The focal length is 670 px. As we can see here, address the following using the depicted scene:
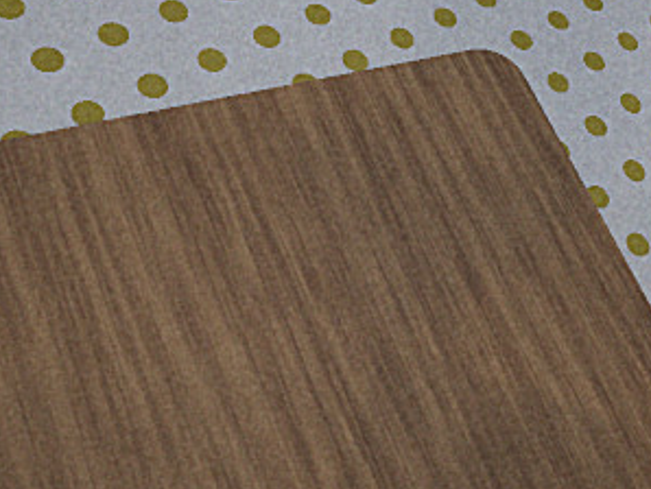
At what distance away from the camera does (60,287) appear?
0.206 metres

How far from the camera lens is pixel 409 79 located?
0.882 ft

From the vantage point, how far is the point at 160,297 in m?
0.210

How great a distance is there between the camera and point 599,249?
9.93 inches

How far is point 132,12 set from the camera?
25.8 centimetres

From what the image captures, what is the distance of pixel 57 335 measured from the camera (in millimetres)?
199
